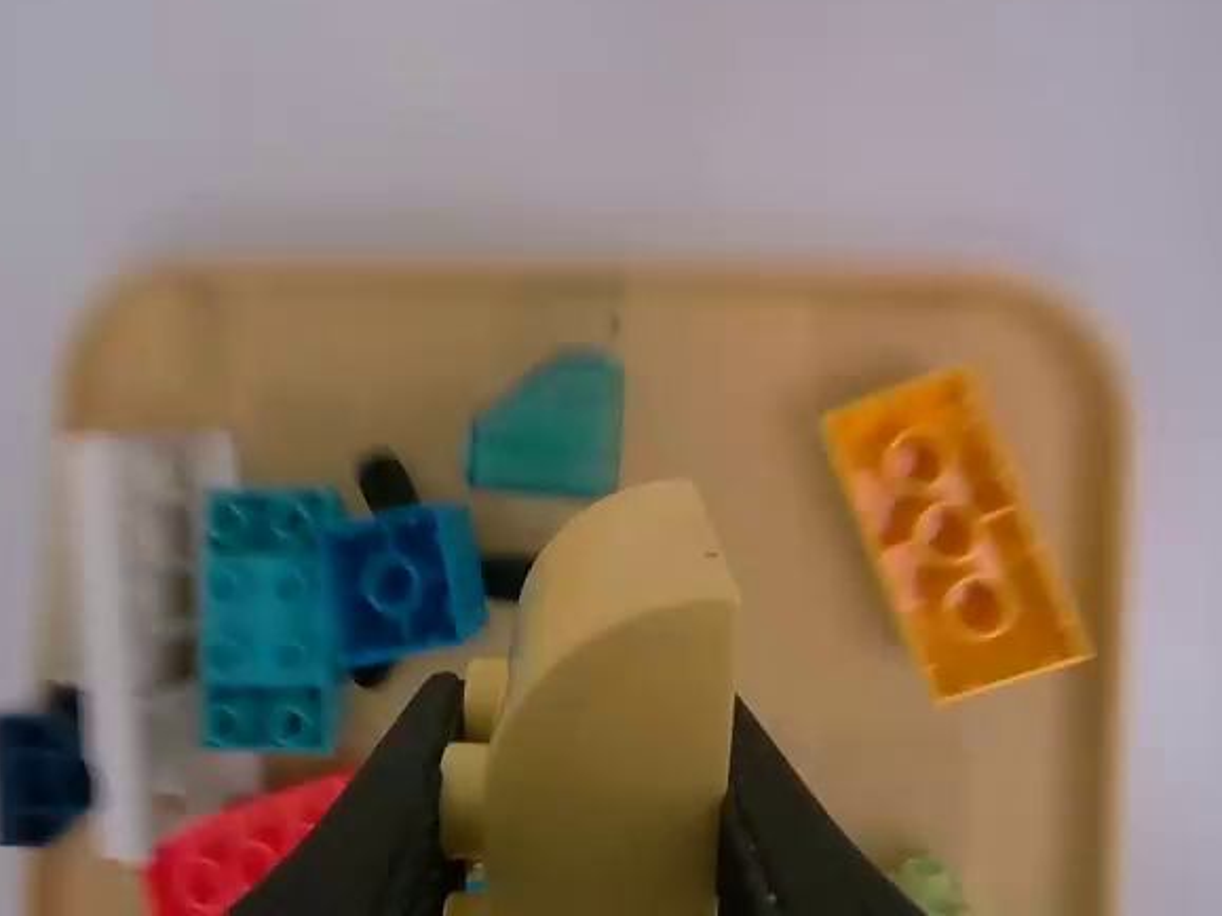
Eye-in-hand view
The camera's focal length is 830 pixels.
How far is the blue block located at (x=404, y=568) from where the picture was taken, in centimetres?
Roughly 19.2 centimetres from the viewpoint.
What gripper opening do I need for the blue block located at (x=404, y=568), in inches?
Something like 1.4 inches.
